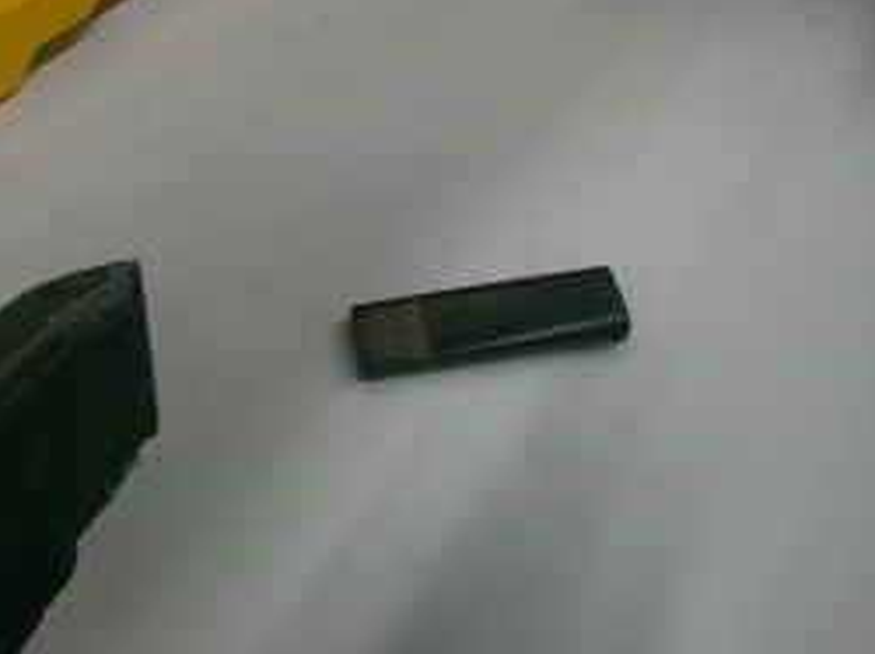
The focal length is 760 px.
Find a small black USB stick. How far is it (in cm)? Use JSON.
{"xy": [554, 313], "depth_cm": 16.9}
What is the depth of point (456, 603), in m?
0.139
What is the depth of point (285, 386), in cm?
15.9
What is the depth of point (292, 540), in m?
0.141
